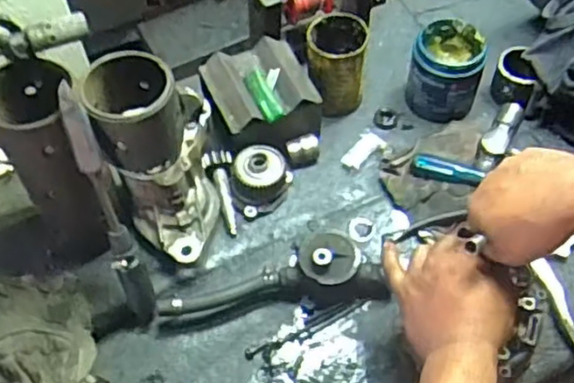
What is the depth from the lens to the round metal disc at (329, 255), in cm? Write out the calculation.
Opposite edges: (297, 258), (361, 258)
True size parallel to the image plane ~ 7.0 cm
Size in the image = 361 - 297 = 64 px
Focal length ~ 680 px
Depth = focal length * true size / size in the image = 680 * 7.0 / 64 = 74.4 cm
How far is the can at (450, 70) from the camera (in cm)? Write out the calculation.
Opposite edges: (445, 18), (445, 123)
True size parallel to the image plane ~ 13.8 cm
Size in the image = 123 - 18 = 105 px
Depth = focal length * true size / size in the image = 680 * 13.8 / 105 = 89.4 cm
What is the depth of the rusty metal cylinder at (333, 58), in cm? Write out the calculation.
Opposite edges: (337, 11), (337, 117)
True size parallel to the image plane ~ 13.9 cm
Size in the image = 117 - 11 = 106 px
Depth = focal length * true size / size in the image = 680 * 13.9 / 106 = 89.2 cm
